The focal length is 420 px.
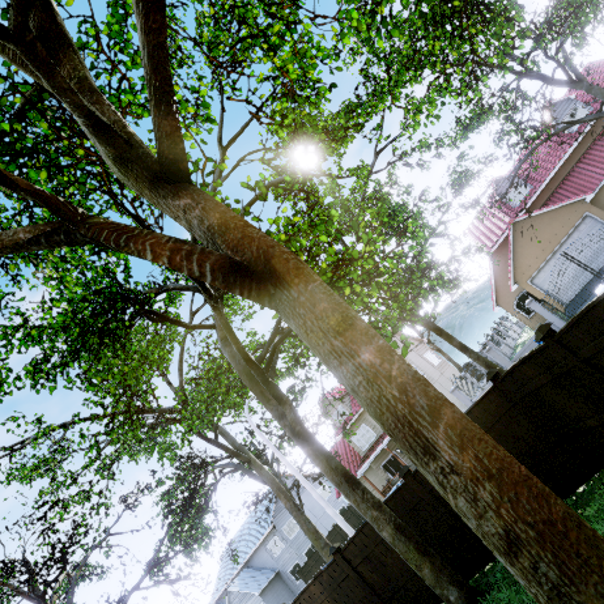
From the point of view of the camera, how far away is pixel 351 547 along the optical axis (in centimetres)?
1146

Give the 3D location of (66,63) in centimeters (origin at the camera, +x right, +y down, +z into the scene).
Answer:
(-244, -247, 421)

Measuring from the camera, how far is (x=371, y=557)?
11160 millimetres

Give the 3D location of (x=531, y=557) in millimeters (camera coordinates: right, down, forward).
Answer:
(1191, 1323, 2239)

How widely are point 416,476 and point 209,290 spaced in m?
6.58

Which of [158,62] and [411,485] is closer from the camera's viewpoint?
[158,62]

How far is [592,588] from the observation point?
2116 millimetres

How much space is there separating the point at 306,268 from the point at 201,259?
0.81 metres

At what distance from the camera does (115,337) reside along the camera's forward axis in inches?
461

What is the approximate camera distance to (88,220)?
3.45 meters

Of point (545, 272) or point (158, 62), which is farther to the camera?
point (545, 272)

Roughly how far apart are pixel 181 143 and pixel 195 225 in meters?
0.76

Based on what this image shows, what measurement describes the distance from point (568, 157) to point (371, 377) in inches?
1333

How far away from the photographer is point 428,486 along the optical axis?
33.0 ft

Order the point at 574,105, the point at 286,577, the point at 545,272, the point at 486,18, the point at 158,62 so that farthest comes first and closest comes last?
the point at 286,577 → the point at 574,105 → the point at 545,272 → the point at 486,18 → the point at 158,62

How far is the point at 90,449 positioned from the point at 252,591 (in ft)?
104

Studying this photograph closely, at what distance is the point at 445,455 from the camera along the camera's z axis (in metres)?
2.48

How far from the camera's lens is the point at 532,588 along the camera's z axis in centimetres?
229

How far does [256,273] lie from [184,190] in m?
1.07

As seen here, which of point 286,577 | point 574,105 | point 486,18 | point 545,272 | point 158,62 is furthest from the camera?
point 286,577

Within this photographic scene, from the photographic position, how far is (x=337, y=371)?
2.91m

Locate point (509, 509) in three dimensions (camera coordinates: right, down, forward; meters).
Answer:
(1.12, 1.11, 2.31)
